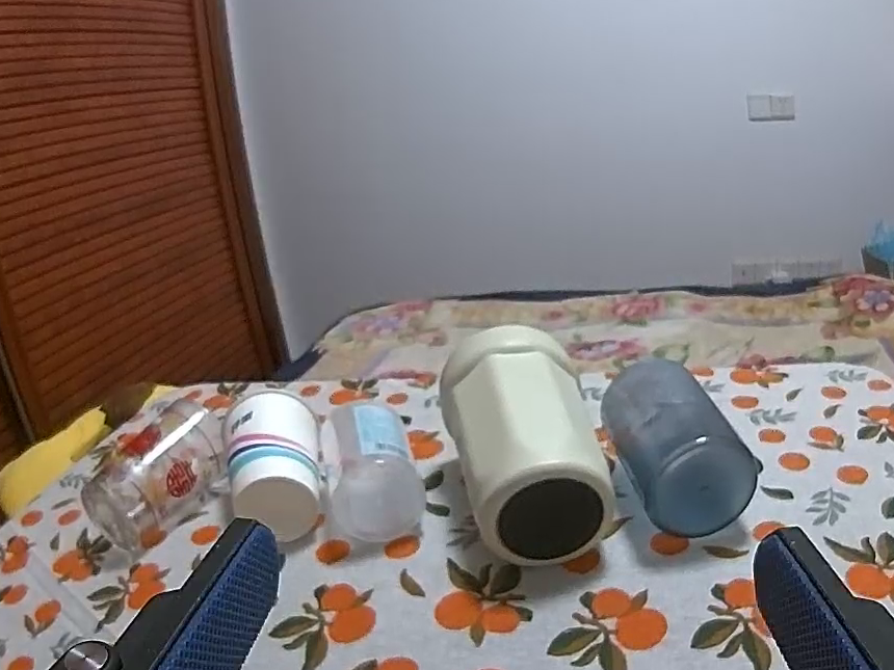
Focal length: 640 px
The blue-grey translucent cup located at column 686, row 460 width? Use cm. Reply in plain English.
6.1cm wide.
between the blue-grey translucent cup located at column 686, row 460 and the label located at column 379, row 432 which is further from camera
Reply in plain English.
The label is the more distant one.
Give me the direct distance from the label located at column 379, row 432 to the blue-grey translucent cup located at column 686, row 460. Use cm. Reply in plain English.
Just about 17.5cm.
